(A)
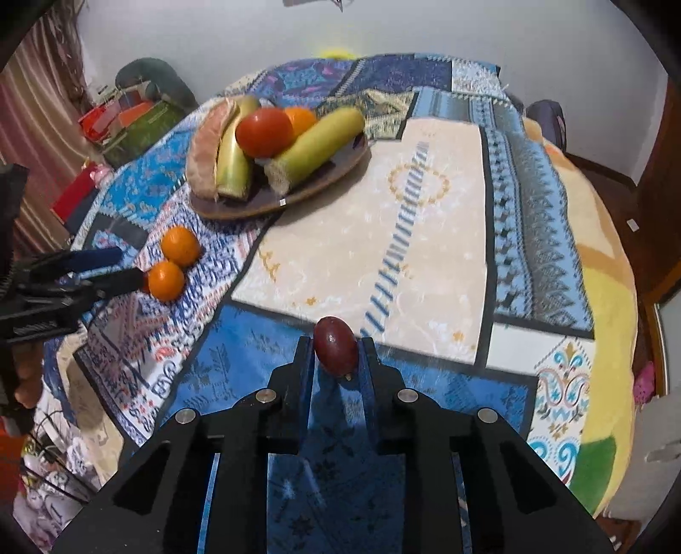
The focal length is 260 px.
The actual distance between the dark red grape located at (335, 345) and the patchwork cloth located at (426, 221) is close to 12.2 cm.
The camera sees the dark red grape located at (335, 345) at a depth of 11.4 cm.
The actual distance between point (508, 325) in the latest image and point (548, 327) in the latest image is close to 3.1 cm.
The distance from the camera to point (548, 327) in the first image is 12.1 cm.
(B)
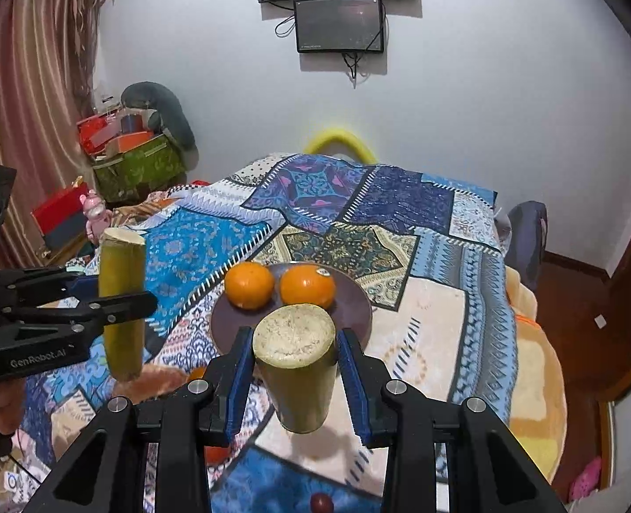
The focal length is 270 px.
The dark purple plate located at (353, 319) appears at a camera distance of 31.2 cm.
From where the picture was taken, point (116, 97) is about 131.0 cm away.
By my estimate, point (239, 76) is 117.3 cm from the camera.
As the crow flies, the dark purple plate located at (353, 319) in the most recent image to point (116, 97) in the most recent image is 214.0 cm.
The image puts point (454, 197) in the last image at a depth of 52.5 cm.
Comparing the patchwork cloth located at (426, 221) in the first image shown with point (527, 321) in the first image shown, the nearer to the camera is point (527, 321) in the first image shown.
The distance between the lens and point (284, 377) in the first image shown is 8.6 cm.
